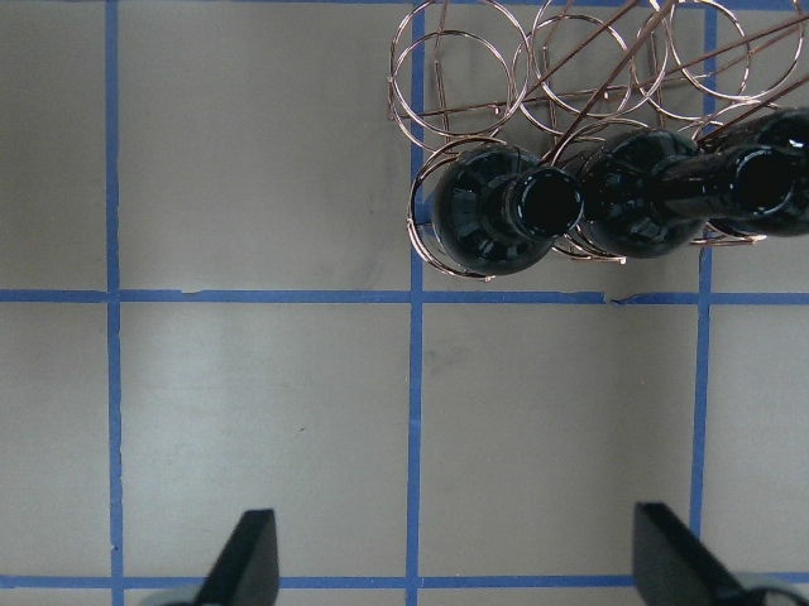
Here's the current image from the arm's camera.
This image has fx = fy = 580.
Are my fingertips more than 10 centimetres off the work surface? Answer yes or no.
Yes.
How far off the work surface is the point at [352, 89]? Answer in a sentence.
Relative to the work surface, the height of the point at [352, 89] is 0.0 centimetres.
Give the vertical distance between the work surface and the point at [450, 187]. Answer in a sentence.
The point at [450, 187] is 16.1 centimetres above the work surface.
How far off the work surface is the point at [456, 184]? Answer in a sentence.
Relative to the work surface, the height of the point at [456, 184] is 16.4 centimetres.
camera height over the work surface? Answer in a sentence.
The camera is 47.4 centimetres above the work surface.
